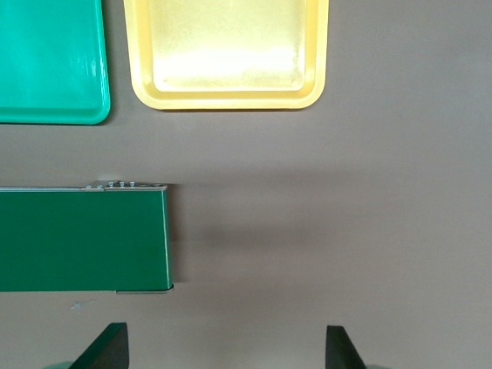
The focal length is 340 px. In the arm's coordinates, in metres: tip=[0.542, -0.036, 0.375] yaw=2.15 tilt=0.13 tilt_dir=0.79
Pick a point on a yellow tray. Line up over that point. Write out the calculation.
Yellow tray: pixel (204, 54)
Spot straight below the gripper: (236, 191)
Gap right in the image ≈ -0.040 m
Gap up in the image ≈ 0.198 m
Image right, in the arm's axes = (cos(yaw), sin(yaw)) = (cos(2.15), sin(2.15)) = (-0.547, 0.837)
Image up, in the arm's axes = (-sin(yaw), cos(yaw)) = (-0.837, -0.547)
Move = gap right × image right + gap up × image up = -0.040 × (-0.547, 0.837) + 0.198 × (-0.837, -0.547) = (-0.144, -0.142) m
New position = tip + move = (0.542, -0.036) + (-0.144, -0.142) = (0.398, -0.178) m
Distance to move = √((-0.144)² + (-0.142)²) = 0.202 m
Already lined up (within 0.02 m)? 0.202 ≥ 0.02, so no
